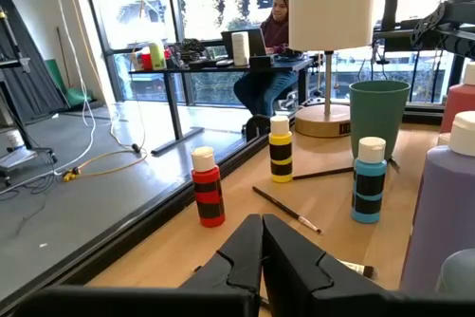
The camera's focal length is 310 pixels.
### To keep away from the yellow bottle at <281, 147>, should the gripper head left or head right? Format: JSON
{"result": "left"}

### For the red paint bottle at <205, 172> to end up at the yellow bottle at <281, 147>, does it shift right or left? Format: JSON
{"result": "right"}

